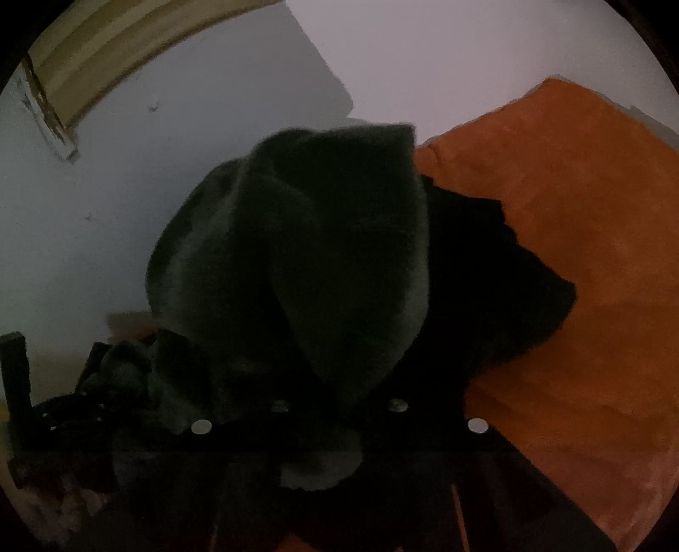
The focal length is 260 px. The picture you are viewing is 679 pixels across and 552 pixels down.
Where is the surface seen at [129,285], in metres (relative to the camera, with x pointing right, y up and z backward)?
(-0.337, 0.000, -0.319)

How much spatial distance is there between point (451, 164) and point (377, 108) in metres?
0.162

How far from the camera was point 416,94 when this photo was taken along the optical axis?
1.221 ft

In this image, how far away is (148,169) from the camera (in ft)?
0.840

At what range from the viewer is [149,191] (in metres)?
0.273

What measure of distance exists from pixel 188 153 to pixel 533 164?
1.829 feet

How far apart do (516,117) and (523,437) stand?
0.673m

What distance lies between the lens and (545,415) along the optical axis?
0.161m

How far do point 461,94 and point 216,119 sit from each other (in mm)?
490

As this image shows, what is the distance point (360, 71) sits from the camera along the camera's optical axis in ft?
1.016

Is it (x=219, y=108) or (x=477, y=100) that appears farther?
(x=477, y=100)

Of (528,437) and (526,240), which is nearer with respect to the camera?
(528,437)

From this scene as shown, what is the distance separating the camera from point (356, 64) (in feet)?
0.981

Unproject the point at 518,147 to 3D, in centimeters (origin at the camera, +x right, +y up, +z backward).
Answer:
(35.3, 27.3, -37.1)

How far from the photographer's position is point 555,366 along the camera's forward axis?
181 mm

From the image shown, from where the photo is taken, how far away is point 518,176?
331 millimetres

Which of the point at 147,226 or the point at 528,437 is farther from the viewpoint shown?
the point at 147,226

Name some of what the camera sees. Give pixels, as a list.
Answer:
- dark green cloth [305, 263]
- wooden strip [105, 55]
- orange cover [573, 255]
